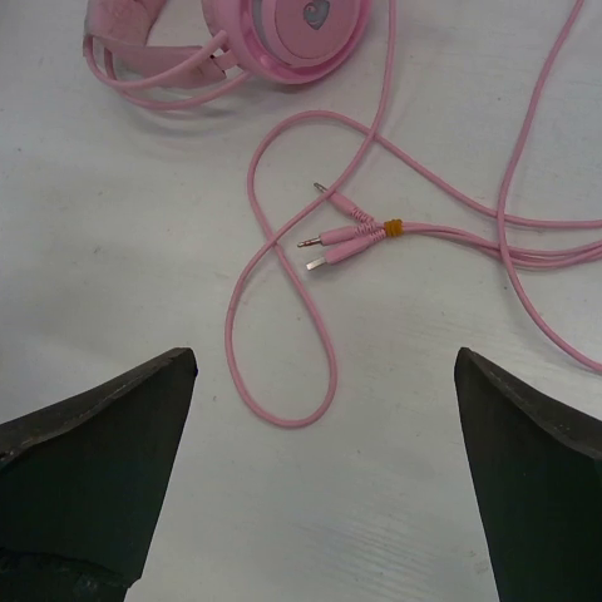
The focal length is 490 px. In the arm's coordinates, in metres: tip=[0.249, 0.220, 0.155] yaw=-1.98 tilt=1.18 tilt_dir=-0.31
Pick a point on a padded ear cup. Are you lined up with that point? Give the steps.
Padded ear cup: at (286, 40)
Going straight down, the gripper lands at: (392, 403)
Offset right in the picture ≈ -0.047 m
Offset up in the picture ≈ 0.205 m
Picture right, in the arm's axes = (cos(yaw), sin(yaw)) = (cos(-1.98), sin(-1.98)) = (-0.398, -0.917)
Picture up, in the arm's axes = (-sin(yaw), cos(yaw)) = (0.917, -0.398)
Move = offset right × picture right + offset up × picture up = -0.047 × (-0.398, -0.917) + 0.205 × (0.917, -0.398) = (0.207, -0.038) m
Goal = tip + move = (0.249, 0.220) + (0.207, -0.038) = (0.456, 0.182) m
Length of the move = √(0.207² + (-0.038)²) = 0.210 m
Lined up (within 0.02 m)? 0.210 ≥ 0.02, so no
